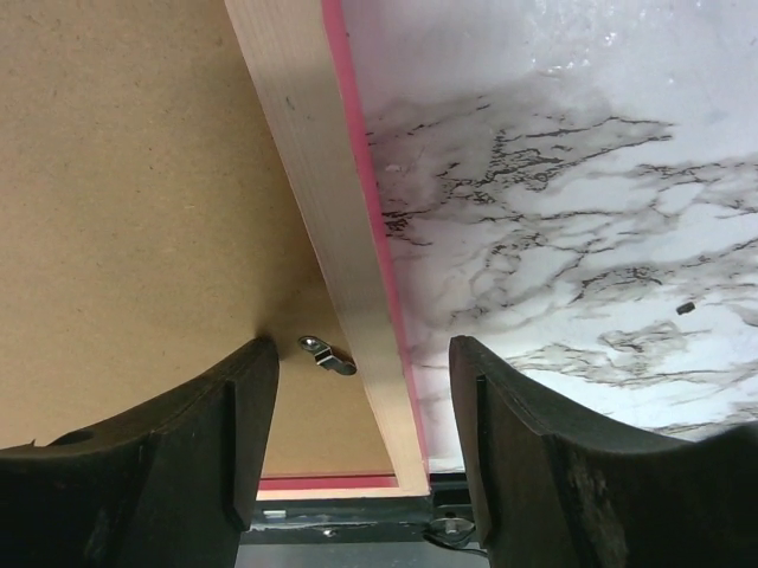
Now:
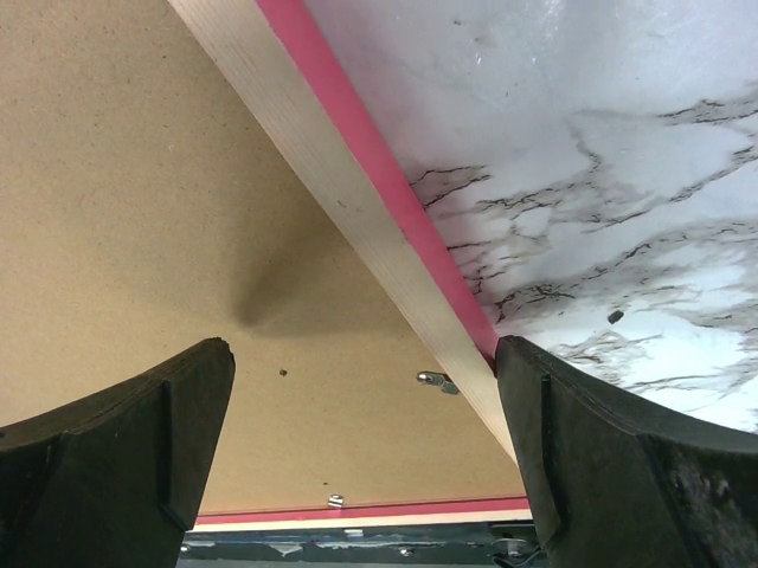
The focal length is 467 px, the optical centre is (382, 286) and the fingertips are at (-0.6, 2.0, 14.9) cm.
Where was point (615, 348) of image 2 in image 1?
[662, 339]
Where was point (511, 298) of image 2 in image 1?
[601, 279]
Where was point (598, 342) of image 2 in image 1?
[652, 332]
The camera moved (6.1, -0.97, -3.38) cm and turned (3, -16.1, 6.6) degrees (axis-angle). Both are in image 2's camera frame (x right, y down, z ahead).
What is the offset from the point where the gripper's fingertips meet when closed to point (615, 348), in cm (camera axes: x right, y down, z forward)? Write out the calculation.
Match in image 1: (662, 339)
Lens distortion: small
Corrected for the turn = (662, 339) rotated by (-3, 16.1, -6.6) degrees = (894, 331)
Parallax in x = 894 − 615 = 279 px
Pixels from centre = 894 − 382 = 512 px
Depth = (focal length × move right − pixels from centre × move ahead) / parallax = (467 × 6.1 − 512 × (-3.38)) / 279 = (2848.7 − (-1730.56)) / 279 = 4579.26 / 279 = 16.4 cm
Right of the camera = (x − centre x) × depth / focal length = (615 − 382) × 16.4 / 467 = 8.2 cm
Down from the camera = (y − centre y) × depth / focal length = (348 − 286) × 16.4 / 467 = 2.2 cm
From the fingertips = (right, down, depth) − fingertips = (8.2, 2.2, 16.4) − (-0.6, 2.0, 14.9) = (8.8, 0.2, 1.5) cm
Between the fingers? no
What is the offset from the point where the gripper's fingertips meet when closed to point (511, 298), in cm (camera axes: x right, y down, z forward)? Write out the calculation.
Match in image 1: (601, 279)
Lens distortion: small
Corrected for the turn = (601, 279) rotated by (-3, 16.1, -6.6) degrees = (789, 266)
Parallax in x = 789 − 511 = 278 px
Pixels from centre = 789 − 382 = 407 px
Depth = (focal length × move right − pixels from centre × move ahead) / parallax = (467 × 6.1 − 407 × (-3.38)) / 278 = (2848.7 − (-1375.66)) / 278 = 4224.36 / 278 = 15.2 cm
Right of the camera = (x − centre x) × depth / focal length = (511 − 382) × 15.2 / 467 = 4.2 cm
Down from the camera = (y − centre y) × depth / focal length = (298 − 286) × 15.2 / 467 = 0.4 cm
From the fingertips = (right, down, depth) − fingertips = (4.2, 0.4, 15.2) − (-0.6, 2.0, 14.9) = (4.8, -1.6, 0.3) cm
Between the fingers? maybe
